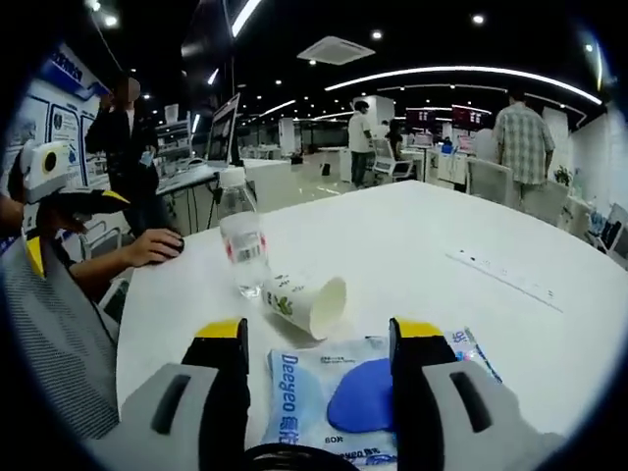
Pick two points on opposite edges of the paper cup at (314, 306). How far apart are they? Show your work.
Actual span ≈ 9.3 cm
Edge pixels: (266, 305), (344, 308)
Apparent span = √((344 - 266)² + (308 - 305)²) = 78 px
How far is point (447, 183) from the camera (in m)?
3.781
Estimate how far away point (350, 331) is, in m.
0.222
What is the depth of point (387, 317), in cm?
23.6
